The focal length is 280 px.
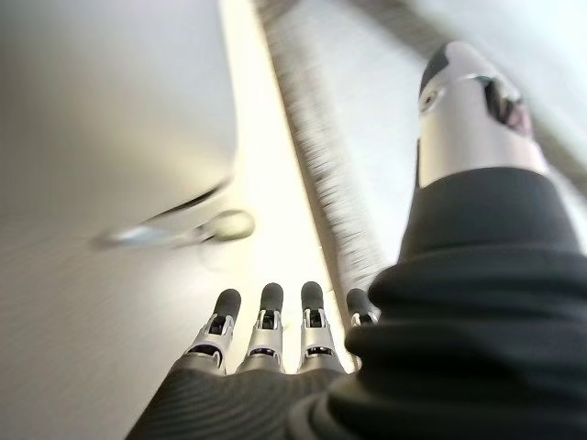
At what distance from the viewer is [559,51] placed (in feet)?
0.844

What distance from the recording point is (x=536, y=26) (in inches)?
10.14

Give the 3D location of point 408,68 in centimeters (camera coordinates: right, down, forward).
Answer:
(14.2, -17.9, 33.8)

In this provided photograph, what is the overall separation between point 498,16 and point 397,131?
13.3 centimetres

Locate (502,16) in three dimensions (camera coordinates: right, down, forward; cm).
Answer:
(19.9, -18.9, 26.7)

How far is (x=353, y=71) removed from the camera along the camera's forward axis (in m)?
0.368

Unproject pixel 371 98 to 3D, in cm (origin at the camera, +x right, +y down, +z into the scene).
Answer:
(10.6, -15.5, 36.5)

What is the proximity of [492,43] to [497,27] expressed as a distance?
1.4 cm

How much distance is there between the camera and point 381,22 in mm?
339

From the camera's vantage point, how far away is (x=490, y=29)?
27.6 centimetres

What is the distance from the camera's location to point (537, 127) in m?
0.300

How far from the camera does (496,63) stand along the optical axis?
287mm

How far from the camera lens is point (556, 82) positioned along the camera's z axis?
0.268 m

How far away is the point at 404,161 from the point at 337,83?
0.449 feet

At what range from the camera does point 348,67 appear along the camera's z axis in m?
0.370
